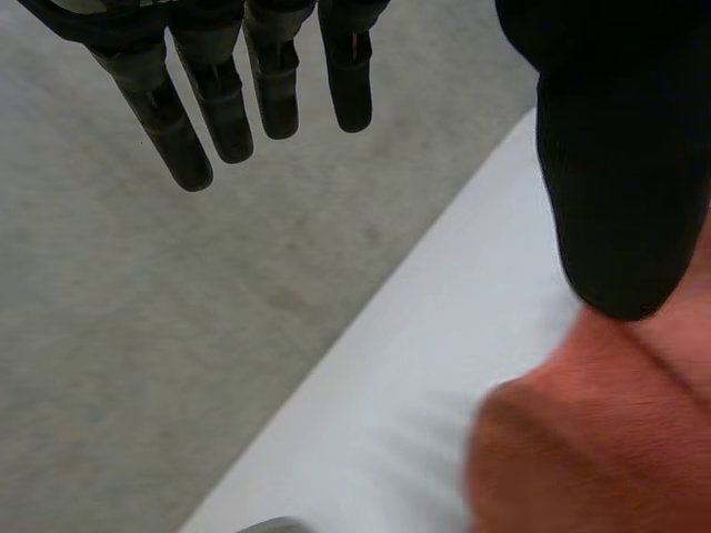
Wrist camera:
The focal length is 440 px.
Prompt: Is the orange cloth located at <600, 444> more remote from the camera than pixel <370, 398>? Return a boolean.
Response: False

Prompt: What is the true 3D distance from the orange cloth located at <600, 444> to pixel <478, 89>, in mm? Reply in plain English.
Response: Taking depth into account, the orange cloth located at <600, 444> and pixel <478, 89> are 775 millimeters apart.

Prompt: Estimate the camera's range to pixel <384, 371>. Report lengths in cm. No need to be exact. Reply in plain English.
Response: The depth of pixel <384, 371> is 46 centimeters.

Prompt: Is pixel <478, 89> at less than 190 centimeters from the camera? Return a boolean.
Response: True

